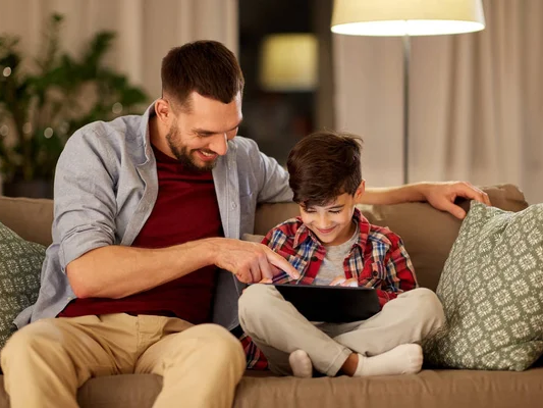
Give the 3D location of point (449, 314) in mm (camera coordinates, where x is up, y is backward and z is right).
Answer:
(-276, -2262, 445)

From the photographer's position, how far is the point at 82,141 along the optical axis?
2373 mm

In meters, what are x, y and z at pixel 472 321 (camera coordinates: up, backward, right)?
(-0.28, -2.17, 0.48)

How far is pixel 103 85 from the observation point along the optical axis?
4.89 m

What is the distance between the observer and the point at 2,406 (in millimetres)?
1987

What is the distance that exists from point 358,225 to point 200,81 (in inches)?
22.6

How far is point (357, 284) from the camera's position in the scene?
7.43ft

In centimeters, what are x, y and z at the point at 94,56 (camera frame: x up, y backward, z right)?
(78, -480, -94)

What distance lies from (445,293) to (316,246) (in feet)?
1.17

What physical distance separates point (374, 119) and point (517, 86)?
834 mm

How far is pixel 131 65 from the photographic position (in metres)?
4.99

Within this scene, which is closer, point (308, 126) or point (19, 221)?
point (19, 221)

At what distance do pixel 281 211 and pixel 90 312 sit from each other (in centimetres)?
69

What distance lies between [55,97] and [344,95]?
5.34 feet

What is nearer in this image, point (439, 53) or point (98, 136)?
point (98, 136)

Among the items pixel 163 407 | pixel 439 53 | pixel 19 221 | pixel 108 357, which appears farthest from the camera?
pixel 439 53

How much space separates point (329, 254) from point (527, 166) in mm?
3216

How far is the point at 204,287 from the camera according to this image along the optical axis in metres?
2.41

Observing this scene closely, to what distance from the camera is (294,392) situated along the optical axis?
1995 millimetres

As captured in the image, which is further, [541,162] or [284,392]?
[541,162]

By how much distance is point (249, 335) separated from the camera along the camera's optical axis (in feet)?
7.09

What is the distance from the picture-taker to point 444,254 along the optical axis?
259cm

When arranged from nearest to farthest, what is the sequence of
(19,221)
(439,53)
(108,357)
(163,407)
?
(163,407), (108,357), (19,221), (439,53)
